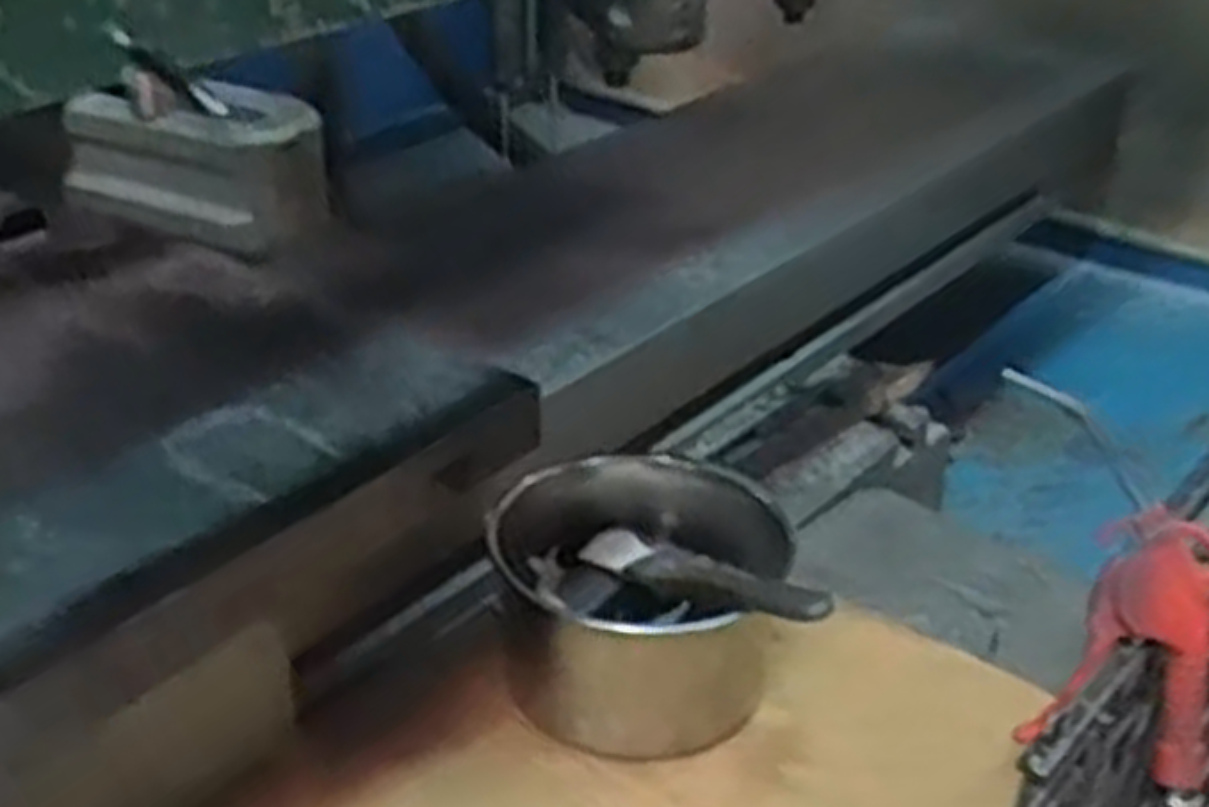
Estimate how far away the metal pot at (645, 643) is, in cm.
71.4
